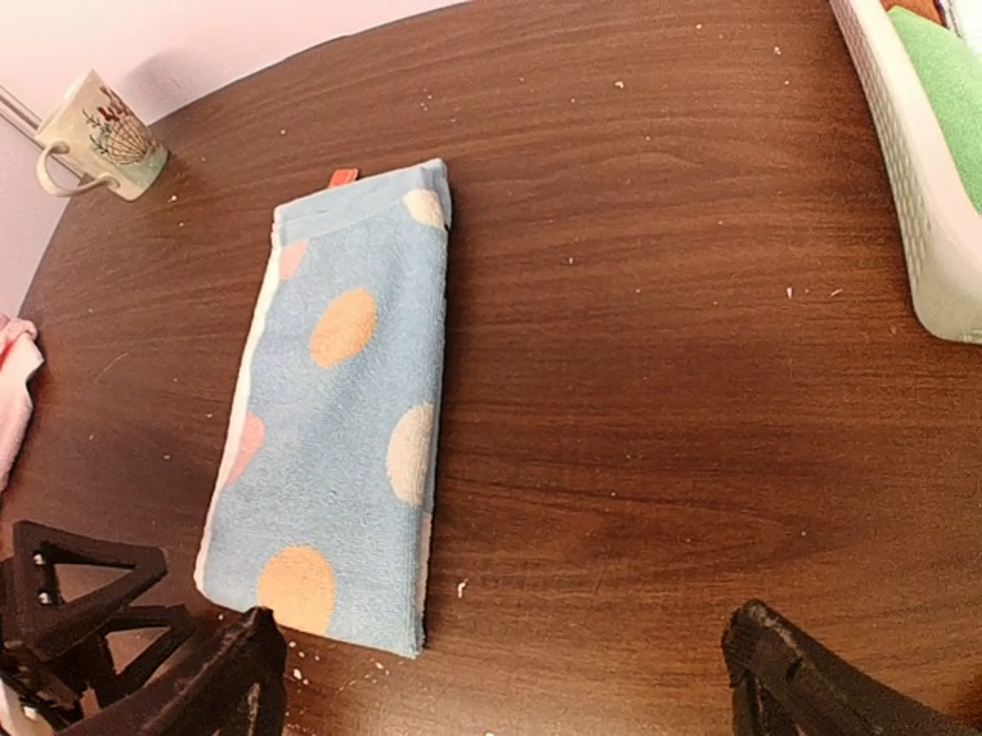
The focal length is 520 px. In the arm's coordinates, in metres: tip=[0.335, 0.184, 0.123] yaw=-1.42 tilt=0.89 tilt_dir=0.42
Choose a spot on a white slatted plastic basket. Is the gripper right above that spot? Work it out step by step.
White slatted plastic basket: pixel (939, 218)
Where the gripper would land: (595, 614)
Error right in the image: about 0.145 m
Error up in the image: about 0.107 m
Image right, in the arm's axes = (cos(yaw), sin(yaw)) = (cos(-1.42), sin(-1.42)) = (0.150, -0.989)
Image up, in the arm's axes = (-sin(yaw), cos(yaw)) = (0.989, 0.150)
Move = error right * image right + error up * image up = 0.145 * (0.150, -0.989) + 0.107 * (0.989, 0.150) = (0.128, -0.127) m
New position = tip + move = (0.335, 0.184) + (0.128, -0.127) = (0.463, 0.057) m
Distance to move = sqrt(0.128^2 + (-0.127)^2) = 0.180 m
Lined up (within 0.02 m)? 0.180 >= 0.02, so no
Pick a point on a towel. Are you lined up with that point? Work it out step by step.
Towel: pixel (322, 502)
Where the gripper would land: (595, 614)
Error right in the image: about -0.118 m
Error up in the image: about 0.049 m
Image right, in the arm's axes = (cos(yaw), sin(yaw)) = (cos(-1.42), sin(-1.42)) = (0.150, -0.989)
Image up, in the arm's axes = (-sin(yaw), cos(yaw)) = (0.989, 0.150)
Move = error right * image right + error up * image up = -0.118 * (0.150, -0.989) + 0.049 * (0.989, 0.150) = (0.031, 0.124) m
New position = tip + move = (0.335, 0.184) + (0.031, 0.124) = (0.366, 0.308) m
Distance to move = sqrt(0.031^2 + 0.124^2) = 0.128 m
Lined up (within 0.02 m)? 0.128 >= 0.02, so no
